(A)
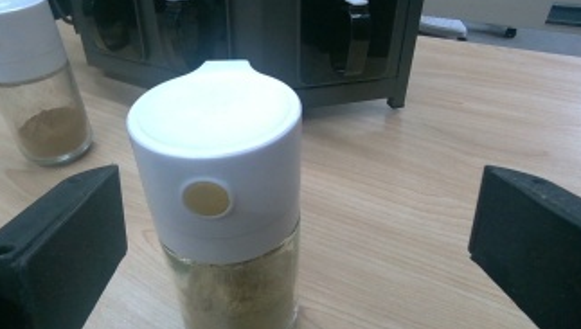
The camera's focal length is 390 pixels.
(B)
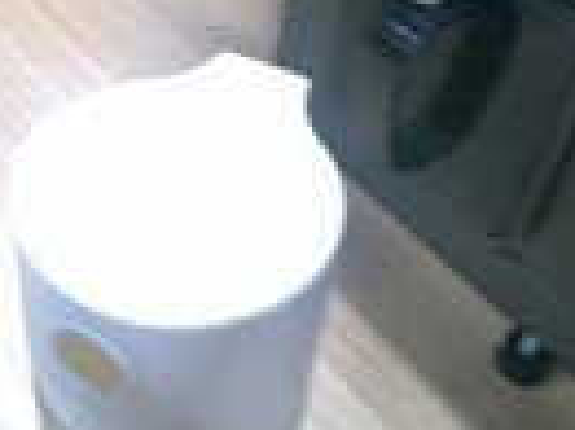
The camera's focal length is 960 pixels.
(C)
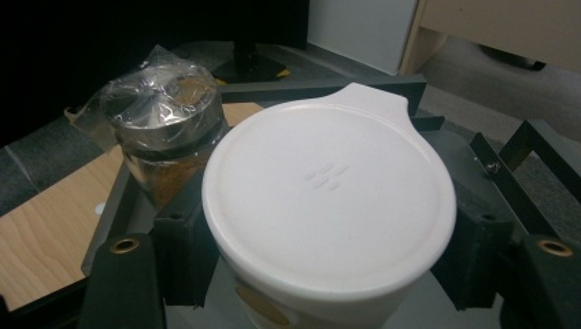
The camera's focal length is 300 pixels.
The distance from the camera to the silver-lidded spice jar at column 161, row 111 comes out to 14.2 centimeters.
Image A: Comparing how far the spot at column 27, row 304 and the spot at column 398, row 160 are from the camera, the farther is the spot at column 398, row 160.
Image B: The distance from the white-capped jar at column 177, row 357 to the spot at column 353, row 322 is 15.9 centimeters.
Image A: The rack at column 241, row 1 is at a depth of 30.9 centimeters.
